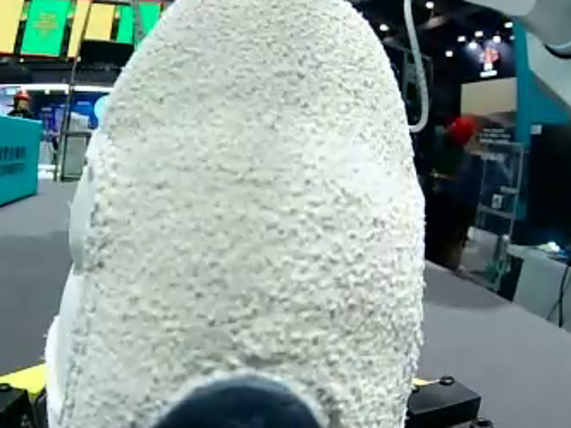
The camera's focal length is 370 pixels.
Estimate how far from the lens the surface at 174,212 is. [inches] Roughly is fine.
I'd estimate 2 inches.

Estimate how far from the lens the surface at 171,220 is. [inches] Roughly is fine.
I'd estimate 2 inches.

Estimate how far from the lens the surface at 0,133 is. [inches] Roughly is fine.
I'd estimate 16 inches.

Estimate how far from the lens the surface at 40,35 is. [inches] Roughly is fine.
I'd estimate 156 inches.

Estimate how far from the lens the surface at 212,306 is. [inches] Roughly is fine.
I'd estimate 2 inches.

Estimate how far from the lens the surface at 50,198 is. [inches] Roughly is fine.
I'd estimate 21 inches.

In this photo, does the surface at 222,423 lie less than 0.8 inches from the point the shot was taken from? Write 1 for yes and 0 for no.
0

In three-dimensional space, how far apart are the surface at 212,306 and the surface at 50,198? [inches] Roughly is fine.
About 25 inches apart.

